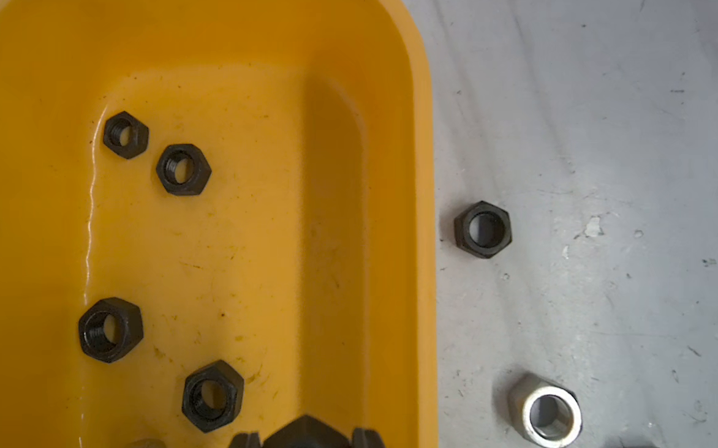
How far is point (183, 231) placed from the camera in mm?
176

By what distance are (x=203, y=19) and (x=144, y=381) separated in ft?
0.485

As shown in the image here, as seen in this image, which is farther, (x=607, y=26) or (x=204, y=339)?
(x=607, y=26)

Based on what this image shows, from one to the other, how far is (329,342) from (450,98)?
115 mm

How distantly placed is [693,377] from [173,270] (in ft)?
0.734

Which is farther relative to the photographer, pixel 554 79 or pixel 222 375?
pixel 554 79

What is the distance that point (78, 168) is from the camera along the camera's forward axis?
0.168 m

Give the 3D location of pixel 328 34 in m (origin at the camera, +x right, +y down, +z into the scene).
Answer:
(-0.013, -0.070, 0.161)

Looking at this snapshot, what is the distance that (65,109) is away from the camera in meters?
0.158

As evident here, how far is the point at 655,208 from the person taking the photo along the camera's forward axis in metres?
0.199

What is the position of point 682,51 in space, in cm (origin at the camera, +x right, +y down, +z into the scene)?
(13.7, -7.1, 20.3)

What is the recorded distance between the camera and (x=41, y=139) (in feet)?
0.487

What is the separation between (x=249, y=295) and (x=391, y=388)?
0.070m

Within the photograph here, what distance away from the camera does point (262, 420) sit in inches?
6.96

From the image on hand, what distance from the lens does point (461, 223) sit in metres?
0.182

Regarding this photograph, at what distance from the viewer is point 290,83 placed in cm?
18.3

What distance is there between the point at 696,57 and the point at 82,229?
280mm

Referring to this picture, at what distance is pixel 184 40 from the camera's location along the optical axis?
6.52 inches

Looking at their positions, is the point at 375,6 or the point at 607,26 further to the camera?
the point at 607,26

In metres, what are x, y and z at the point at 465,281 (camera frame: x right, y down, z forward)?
(0.044, 0.023, 0.190)

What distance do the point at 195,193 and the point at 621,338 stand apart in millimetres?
190

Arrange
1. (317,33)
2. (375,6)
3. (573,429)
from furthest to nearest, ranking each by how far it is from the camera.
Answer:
(573,429), (317,33), (375,6)

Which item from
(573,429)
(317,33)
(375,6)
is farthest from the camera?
(573,429)
